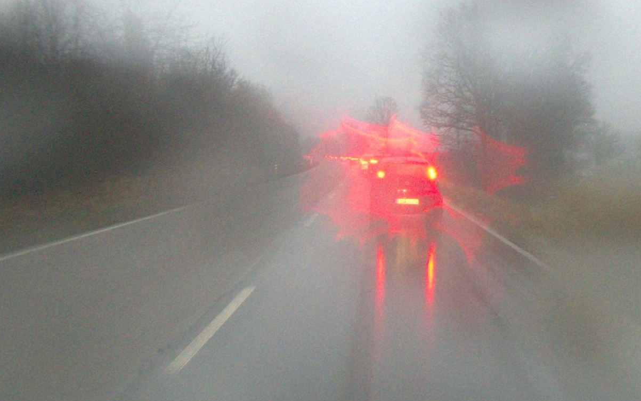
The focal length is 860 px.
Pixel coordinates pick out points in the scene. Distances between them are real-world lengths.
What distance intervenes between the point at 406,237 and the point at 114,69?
82.4 ft

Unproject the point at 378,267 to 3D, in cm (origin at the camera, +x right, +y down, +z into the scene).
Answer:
(124, 137, 1847)

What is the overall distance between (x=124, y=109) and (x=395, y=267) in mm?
20632

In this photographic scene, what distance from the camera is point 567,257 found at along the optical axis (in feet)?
40.9

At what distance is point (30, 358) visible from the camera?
6.82 metres

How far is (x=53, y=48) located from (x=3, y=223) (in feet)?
49.4

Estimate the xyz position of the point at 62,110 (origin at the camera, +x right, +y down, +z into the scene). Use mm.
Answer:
(-8388, -2814, 28947)

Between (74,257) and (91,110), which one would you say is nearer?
(74,257)

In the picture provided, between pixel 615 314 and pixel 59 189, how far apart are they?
21677mm

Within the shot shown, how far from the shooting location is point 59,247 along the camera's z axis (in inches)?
577

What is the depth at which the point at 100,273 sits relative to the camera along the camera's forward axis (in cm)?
1136

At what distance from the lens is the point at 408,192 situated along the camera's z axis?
1841cm

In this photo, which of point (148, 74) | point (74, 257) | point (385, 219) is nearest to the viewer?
point (74, 257)

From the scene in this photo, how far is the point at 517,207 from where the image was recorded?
22625 mm

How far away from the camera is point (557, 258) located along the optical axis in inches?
514

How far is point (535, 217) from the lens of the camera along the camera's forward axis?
18937 millimetres

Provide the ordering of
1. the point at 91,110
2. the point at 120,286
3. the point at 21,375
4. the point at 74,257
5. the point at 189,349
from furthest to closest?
the point at 91,110 > the point at 74,257 > the point at 120,286 > the point at 189,349 > the point at 21,375

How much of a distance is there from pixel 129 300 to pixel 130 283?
0.71 meters

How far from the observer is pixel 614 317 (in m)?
8.29

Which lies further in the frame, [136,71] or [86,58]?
[136,71]

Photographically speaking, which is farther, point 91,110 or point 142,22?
point 142,22

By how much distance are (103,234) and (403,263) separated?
6.12m

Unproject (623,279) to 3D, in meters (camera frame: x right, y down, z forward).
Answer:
(3.65, 0.92, 10.15)
